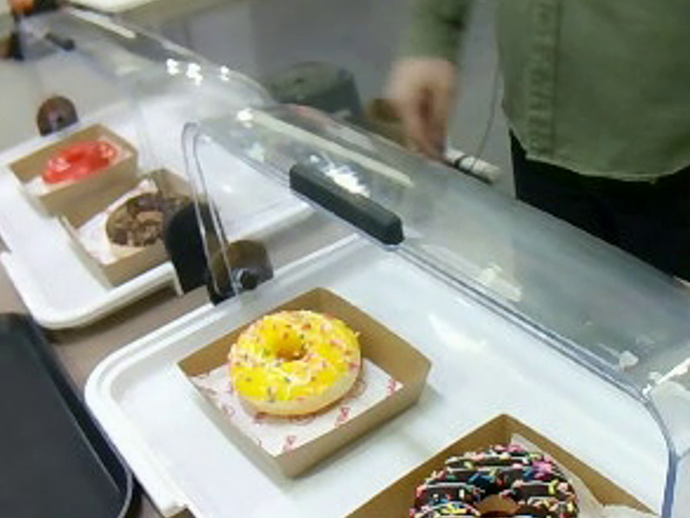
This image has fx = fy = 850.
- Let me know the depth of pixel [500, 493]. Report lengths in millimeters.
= 448
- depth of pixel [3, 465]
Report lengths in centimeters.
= 60.5
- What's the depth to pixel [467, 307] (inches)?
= 26.1
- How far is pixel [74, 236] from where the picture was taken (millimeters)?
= 843
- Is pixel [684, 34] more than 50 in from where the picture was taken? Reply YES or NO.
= NO
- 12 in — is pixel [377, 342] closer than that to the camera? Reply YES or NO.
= NO
